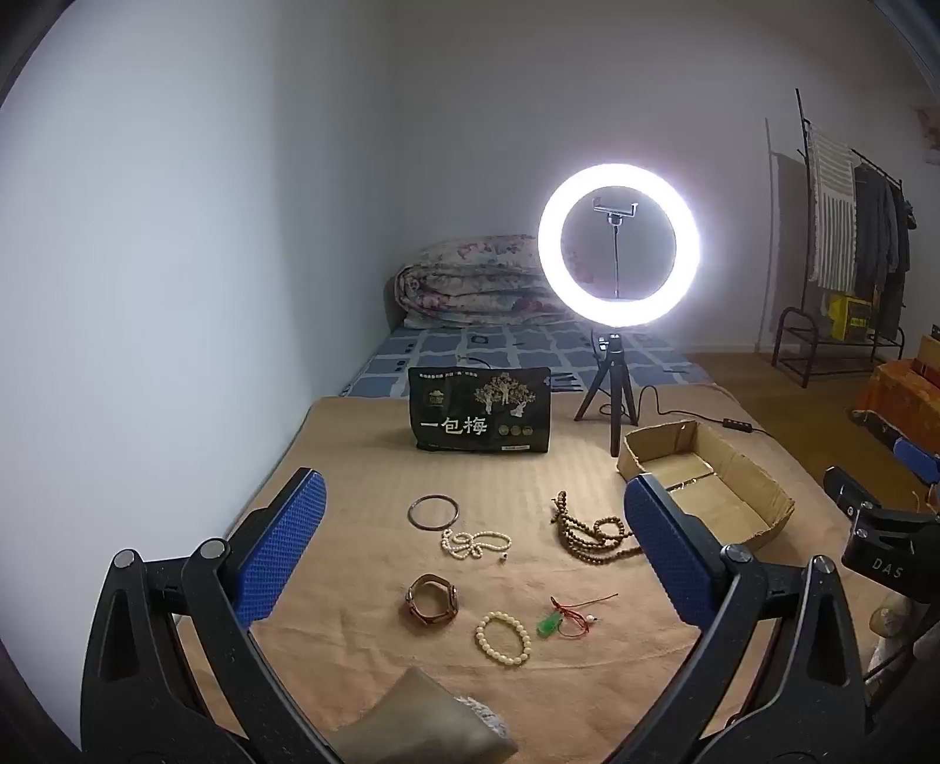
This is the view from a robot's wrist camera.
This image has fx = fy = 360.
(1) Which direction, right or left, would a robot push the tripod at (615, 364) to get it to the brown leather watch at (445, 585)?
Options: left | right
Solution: left
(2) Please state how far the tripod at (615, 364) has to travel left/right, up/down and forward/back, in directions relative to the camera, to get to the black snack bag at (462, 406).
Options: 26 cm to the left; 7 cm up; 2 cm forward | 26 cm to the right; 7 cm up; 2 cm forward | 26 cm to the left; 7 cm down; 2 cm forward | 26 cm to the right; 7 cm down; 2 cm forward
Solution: 26 cm to the left; 7 cm down; 2 cm forward
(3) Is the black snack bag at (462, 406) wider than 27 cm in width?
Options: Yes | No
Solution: No
